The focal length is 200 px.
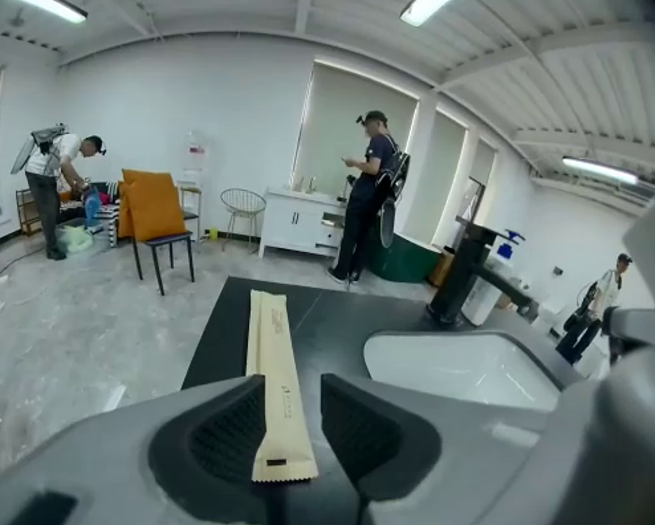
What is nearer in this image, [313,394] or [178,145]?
[313,394]

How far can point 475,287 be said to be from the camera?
385 millimetres

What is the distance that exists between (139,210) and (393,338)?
153.6 cm

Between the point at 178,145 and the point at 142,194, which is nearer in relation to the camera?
the point at 142,194

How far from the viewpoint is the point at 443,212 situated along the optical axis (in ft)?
10.642

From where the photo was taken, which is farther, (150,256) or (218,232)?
(218,232)

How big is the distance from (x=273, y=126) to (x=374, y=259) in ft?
7.023

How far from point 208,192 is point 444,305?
2711 millimetres

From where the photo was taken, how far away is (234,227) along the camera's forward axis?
245.7cm

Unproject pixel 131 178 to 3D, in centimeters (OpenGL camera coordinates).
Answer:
(-124.2, 59.5, -89.1)

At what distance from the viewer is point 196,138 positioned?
1.888 metres

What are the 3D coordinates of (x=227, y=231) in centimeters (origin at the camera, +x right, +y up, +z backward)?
(-131.9, 43.7, -244.5)

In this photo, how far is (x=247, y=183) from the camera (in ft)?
7.626

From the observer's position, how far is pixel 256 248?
2424 mm

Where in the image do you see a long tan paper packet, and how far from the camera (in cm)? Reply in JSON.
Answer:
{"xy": [269, 355], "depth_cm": 18.9}

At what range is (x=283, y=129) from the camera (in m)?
2.220

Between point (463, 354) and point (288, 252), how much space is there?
240.5 cm

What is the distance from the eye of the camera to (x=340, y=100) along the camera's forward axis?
2.291m
